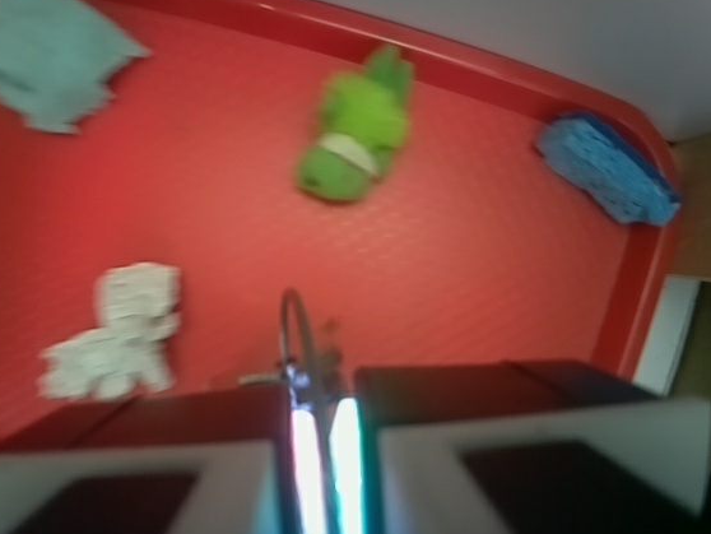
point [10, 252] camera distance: 8 inches
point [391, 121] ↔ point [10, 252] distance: 8 inches
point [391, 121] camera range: 7 inches
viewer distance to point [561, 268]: 9 inches
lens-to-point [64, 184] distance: 8 inches
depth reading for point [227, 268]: 8 inches
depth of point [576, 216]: 9 inches
